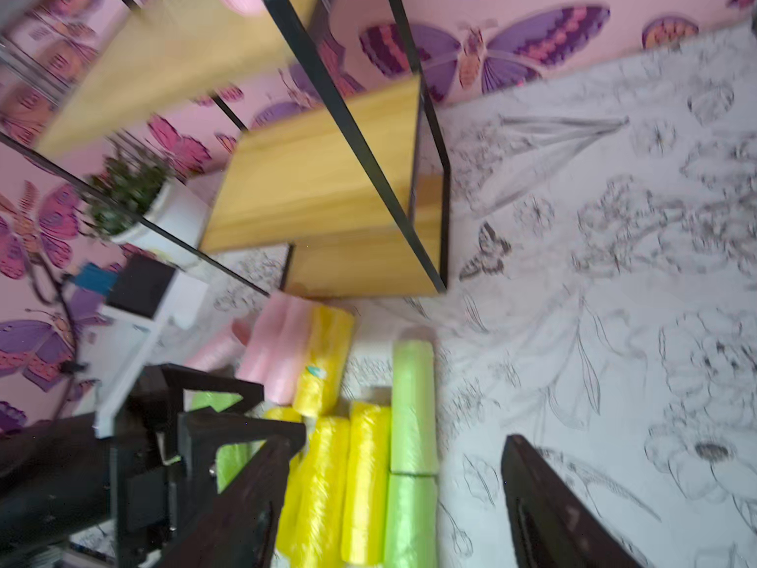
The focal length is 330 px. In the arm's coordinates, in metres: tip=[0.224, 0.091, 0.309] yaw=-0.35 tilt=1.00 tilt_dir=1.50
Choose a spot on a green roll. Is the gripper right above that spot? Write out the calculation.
Green roll: at (412, 353)
Going straight down, the gripper lands at: (513, 454)
Offset right in the image ≈ -0.097 m
Offset up in the image ≈ 0.100 m
Image right, in the arm's axes = (cos(yaw), sin(yaw)) = (cos(-0.35), sin(-0.35)) = (0.939, -0.343)
Image up, in the arm's axes = (-sin(yaw), cos(yaw)) = (0.343, 0.939)
Move = offset right · image right + offset up · image up = -0.097 · (0.939, -0.343) + 0.100 · (0.343, 0.939) = (-0.057, 0.127) m
Target = tip + move = (0.224, 0.091) + (-0.057, 0.127) = (0.167, 0.218) m
Length of the move = √((-0.057)² + 0.127²) = 0.139 m
Lined up (within 0.02 m)? 0.139 ≥ 0.02, so no
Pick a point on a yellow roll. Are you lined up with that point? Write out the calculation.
Yellow roll: at (370, 419)
Going straight down, the gripper lands at: (513, 454)
Offset right in the image ≈ -0.149 m
Offset up in the image ≈ 0.032 m
Image right, in the arm's axes = (cos(yaw), sin(yaw)) = (cos(-0.35), sin(-0.35)) = (0.939, -0.343)
Image up, in the arm's axes = (-sin(yaw), cos(yaw)) = (0.343, 0.939)
Move = offset right · image right + offset up · image up = -0.149 · (0.939, -0.343) + 0.032 · (0.343, 0.939) = (-0.129, 0.081) m
Target = tip + move = (0.224, 0.091) + (-0.129, 0.081) = (0.095, 0.172) m
Length of the move = √((-0.129)² + 0.081²) = 0.152 m
Lined up (within 0.02 m)? 0.152 ≥ 0.02, so no
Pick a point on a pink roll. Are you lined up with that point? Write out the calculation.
Pink roll: at (288, 357)
Going straight down, the gripper lands at: (513, 454)
Offset right in the image ≈ -0.281 m
Offset up in the image ≈ 0.110 m
Image right, in the arm's axes = (cos(yaw), sin(yaw)) = (cos(-0.35), sin(-0.35)) = (0.939, -0.343)
Image up, in the arm's axes = (-sin(yaw), cos(yaw)) = (0.343, 0.939)
Move = offset right · image right + offset up · image up = -0.281 · (0.939, -0.343) + 0.110 · (0.343, 0.939) = (-0.226, 0.200) m
Target = tip + move = (0.224, 0.091) + (-0.226, 0.200) = (-0.002, 0.291) m
Length of the move = √((-0.226)² + 0.200²) = 0.302 m
Lined up (within 0.02 m)? 0.302 ≥ 0.02, so no
